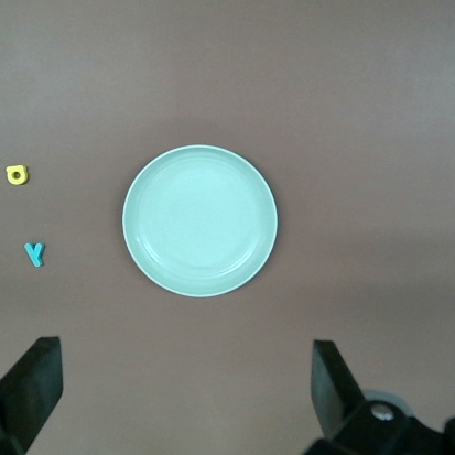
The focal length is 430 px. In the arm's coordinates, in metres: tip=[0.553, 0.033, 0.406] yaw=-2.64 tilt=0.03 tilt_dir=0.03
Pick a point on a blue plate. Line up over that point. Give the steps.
Blue plate: pixel (199, 212)
Where the gripper would land: (216, 208)
Gap right in the picture ≈ -0.023 m
Gap up in the picture ≈ -0.004 m
Picture right, in the arm's axes = (cos(yaw), sin(yaw)) = (cos(-2.64), sin(-2.64)) = (-0.877, -0.481)
Picture up, in the arm's axes = (-sin(yaw), cos(yaw)) = (0.481, -0.877)
Move = gap right × picture right + gap up × picture up = -0.023 × (-0.877, -0.481) + (-0.004) × (0.481, -0.877) = (0.018, 0.015) m
Goal = tip + move = (0.553, 0.033) + (0.018, 0.015) = (0.571, 0.048) m
Length of the move = √(0.018² + 0.015²) = 0.023 m
Lined up before moving (within 0.02 m)? 0.023 ≥ 0.02, so no
